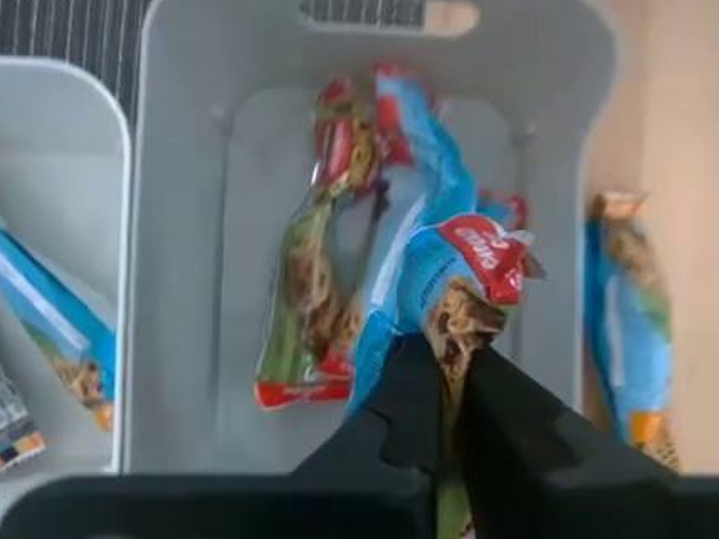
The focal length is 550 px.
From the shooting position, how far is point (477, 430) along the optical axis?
0.080 metres

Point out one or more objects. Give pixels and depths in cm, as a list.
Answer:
- wrapper (454,319): 9.2 cm

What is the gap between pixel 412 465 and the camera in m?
0.059

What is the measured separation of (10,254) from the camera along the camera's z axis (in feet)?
0.630

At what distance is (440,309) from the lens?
95mm

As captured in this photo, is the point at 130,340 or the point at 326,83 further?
the point at 326,83

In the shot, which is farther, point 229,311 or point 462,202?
point 229,311

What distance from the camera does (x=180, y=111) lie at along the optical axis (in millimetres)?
177

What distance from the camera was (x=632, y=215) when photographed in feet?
0.710

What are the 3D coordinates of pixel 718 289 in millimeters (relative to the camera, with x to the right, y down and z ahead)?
(162, 9, 237)

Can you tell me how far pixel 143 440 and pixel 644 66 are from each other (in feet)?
0.825

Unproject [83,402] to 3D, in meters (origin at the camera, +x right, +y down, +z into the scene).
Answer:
(-0.100, 0.048, 0.201)

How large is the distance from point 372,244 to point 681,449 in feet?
0.547

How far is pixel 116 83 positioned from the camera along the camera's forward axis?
23.0 cm

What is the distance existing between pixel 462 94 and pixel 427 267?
5.76 inches

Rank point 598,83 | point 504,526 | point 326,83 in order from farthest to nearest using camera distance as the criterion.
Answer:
point 326,83
point 598,83
point 504,526

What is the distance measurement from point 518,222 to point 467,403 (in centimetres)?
15.1

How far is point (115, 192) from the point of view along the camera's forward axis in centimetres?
22.5
